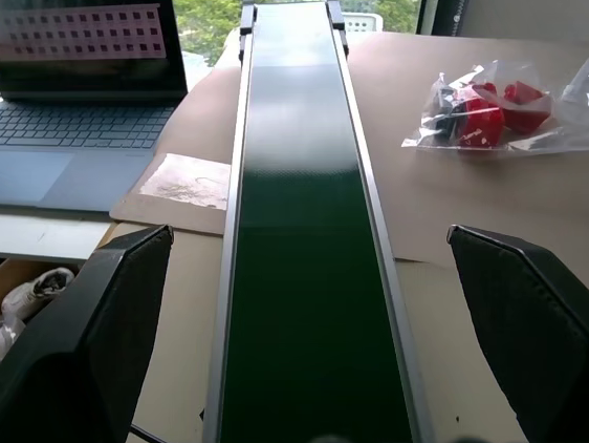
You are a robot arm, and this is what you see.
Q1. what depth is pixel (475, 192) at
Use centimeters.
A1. around 34.9 cm

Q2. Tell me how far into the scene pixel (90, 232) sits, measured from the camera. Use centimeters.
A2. around 39.8 cm

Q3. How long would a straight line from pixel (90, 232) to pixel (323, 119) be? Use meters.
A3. around 0.254 m

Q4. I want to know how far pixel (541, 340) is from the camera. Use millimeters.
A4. around 70 mm

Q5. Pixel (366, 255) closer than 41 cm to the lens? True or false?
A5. true

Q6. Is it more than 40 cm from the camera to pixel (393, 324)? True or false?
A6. false

